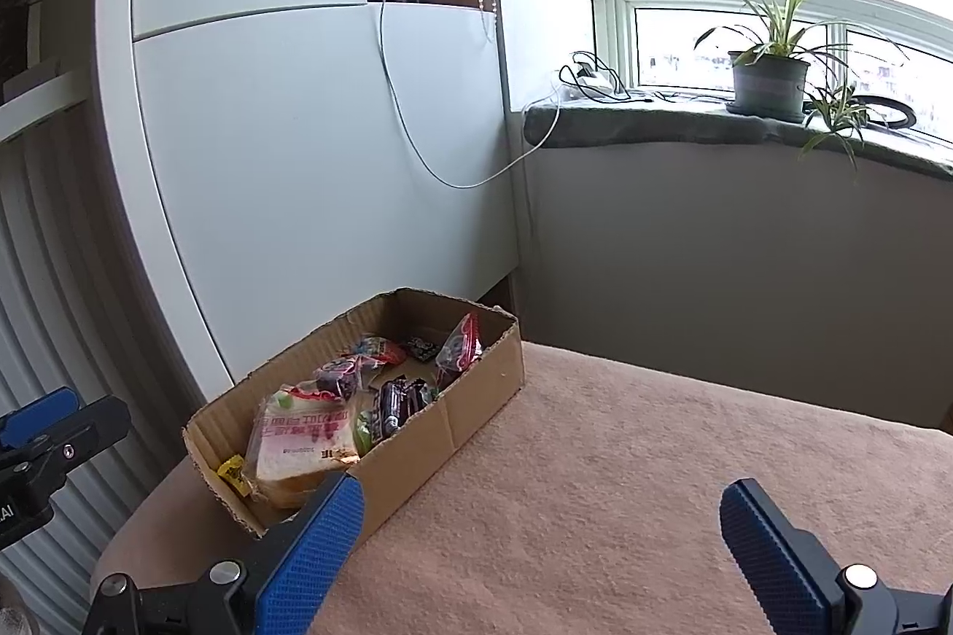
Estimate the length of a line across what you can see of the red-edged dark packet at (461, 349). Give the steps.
Real span ≈ 5.3 cm
Opposite edges: (437, 383), (478, 327)
Span in pixels = √((478 - 437)² + (383 - 327)²) = 69 px
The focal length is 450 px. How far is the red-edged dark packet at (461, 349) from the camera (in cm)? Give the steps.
Depth = focal length × real span / span in pixels = 450 × 5.3 / 69 = 34.6 cm
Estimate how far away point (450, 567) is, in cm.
25.1
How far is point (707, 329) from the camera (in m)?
0.803
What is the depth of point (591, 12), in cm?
111.5
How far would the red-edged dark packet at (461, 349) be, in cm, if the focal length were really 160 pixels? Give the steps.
Depth = focal length × real span / span in pixels = 160 × 5.3 / 69 = 12.3 cm
